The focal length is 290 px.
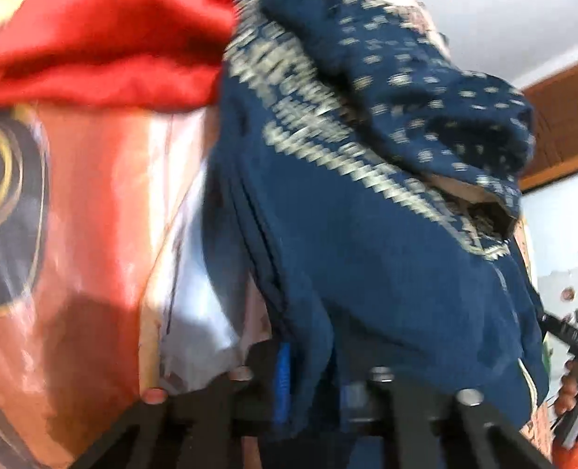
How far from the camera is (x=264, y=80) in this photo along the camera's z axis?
0.521 ft

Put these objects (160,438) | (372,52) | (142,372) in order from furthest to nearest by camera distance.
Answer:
(372,52), (142,372), (160,438)

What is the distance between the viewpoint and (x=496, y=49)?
46.88 inches

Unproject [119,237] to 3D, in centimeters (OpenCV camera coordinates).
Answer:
(-8.5, 0.1, 12.6)

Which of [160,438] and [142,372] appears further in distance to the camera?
[142,372]

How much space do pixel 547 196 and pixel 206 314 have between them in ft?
4.60

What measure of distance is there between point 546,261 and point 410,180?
1.19 m

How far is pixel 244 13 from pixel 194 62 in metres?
0.04

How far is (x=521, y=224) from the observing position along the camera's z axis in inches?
14.82

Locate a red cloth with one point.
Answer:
(102, 49)

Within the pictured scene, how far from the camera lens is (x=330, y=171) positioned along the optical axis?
14.9 cm

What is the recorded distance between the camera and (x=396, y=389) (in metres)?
0.07

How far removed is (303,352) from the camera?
0.10 metres

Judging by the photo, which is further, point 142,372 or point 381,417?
point 142,372

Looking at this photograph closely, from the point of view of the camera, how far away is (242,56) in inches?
5.90

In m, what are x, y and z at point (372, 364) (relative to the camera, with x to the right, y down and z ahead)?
(0.025, 0.040, 0.079)

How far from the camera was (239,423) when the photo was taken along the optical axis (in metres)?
0.06

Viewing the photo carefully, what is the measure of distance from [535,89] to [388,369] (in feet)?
7.77
